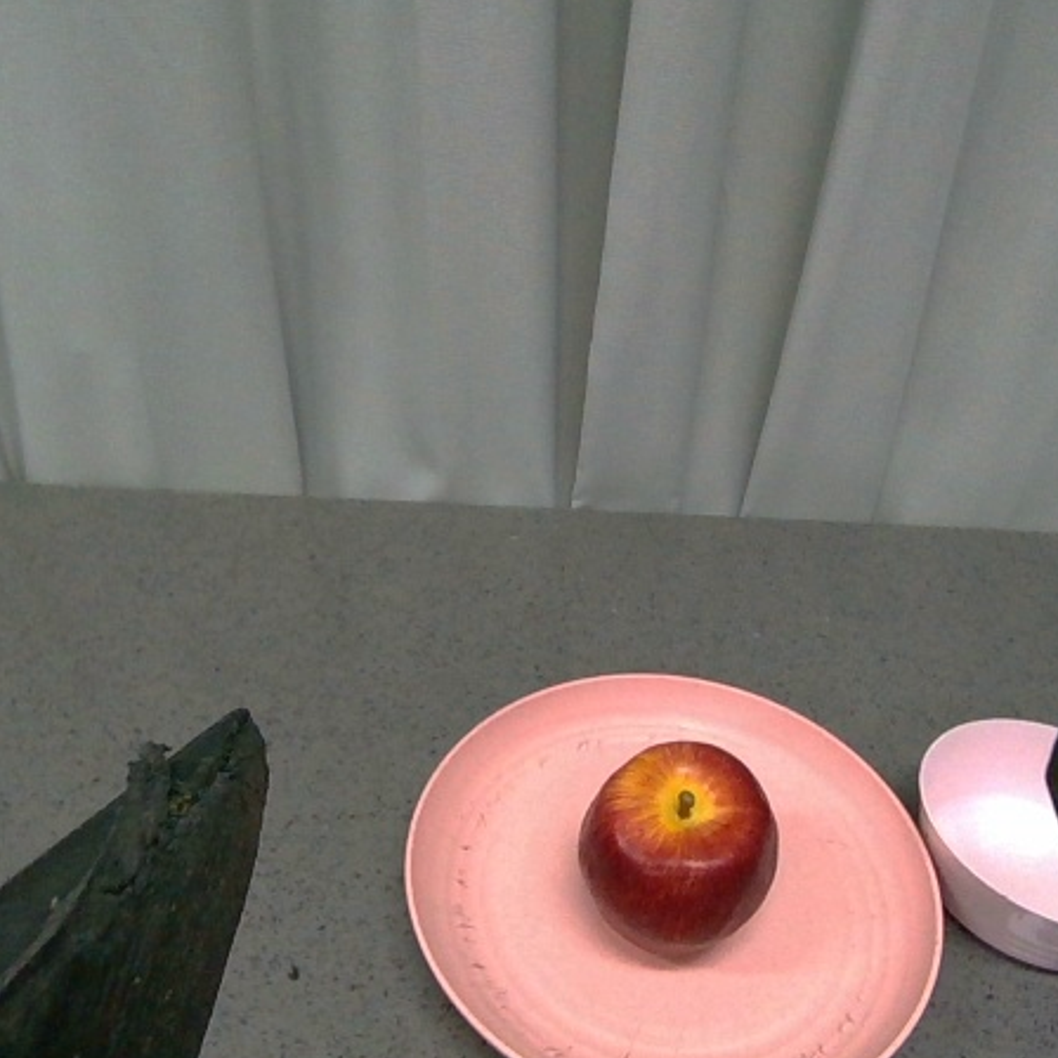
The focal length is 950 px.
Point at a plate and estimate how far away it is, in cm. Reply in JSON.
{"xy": [763, 1028], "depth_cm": 36.8}
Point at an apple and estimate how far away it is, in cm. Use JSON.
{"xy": [681, 827], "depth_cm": 36.1}
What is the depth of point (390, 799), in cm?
46.1
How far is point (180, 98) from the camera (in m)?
0.550
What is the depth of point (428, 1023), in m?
0.366
